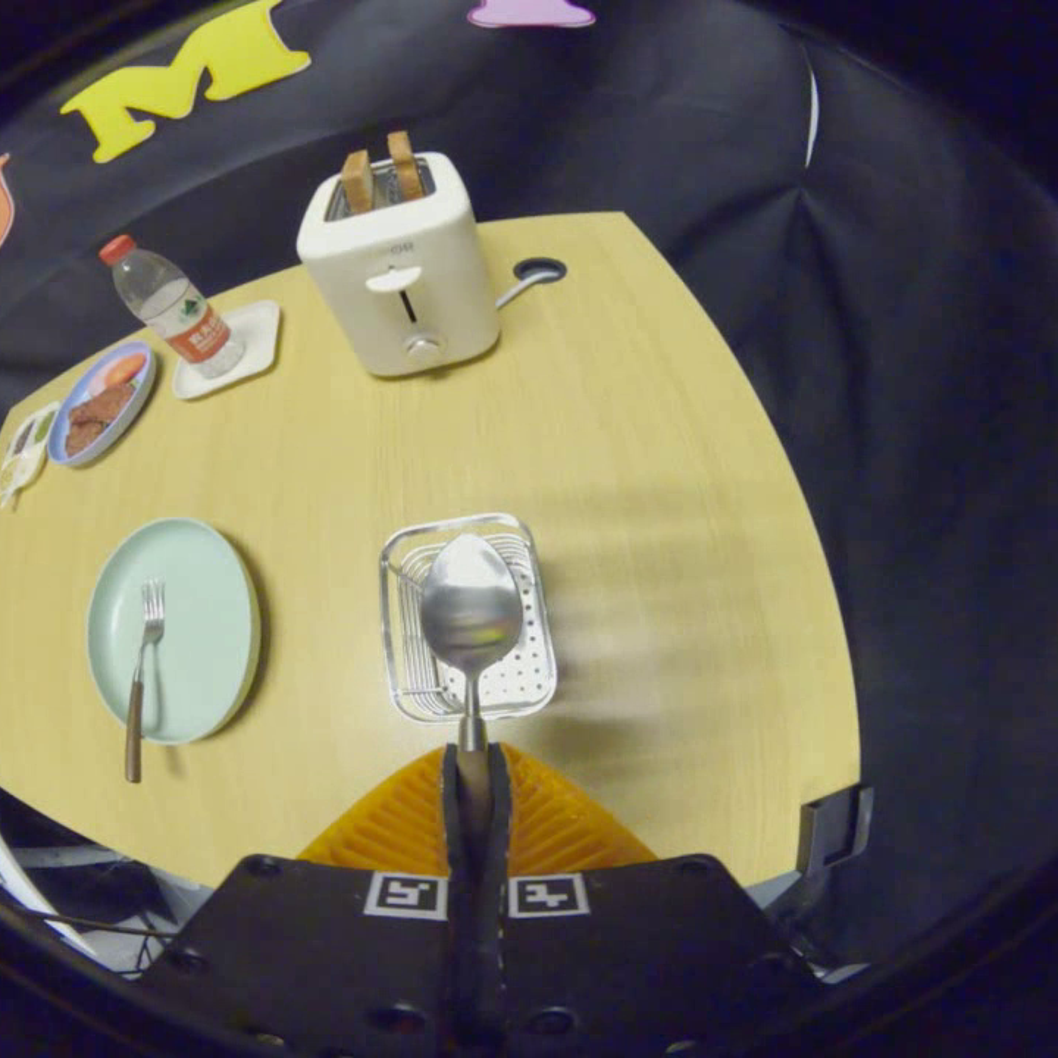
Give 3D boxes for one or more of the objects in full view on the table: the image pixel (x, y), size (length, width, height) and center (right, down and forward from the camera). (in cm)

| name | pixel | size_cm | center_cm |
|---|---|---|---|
| light green plate | [200, 672] | [21.0, 20.1, 1.7] | [-29.6, 9.6, 29.2] |

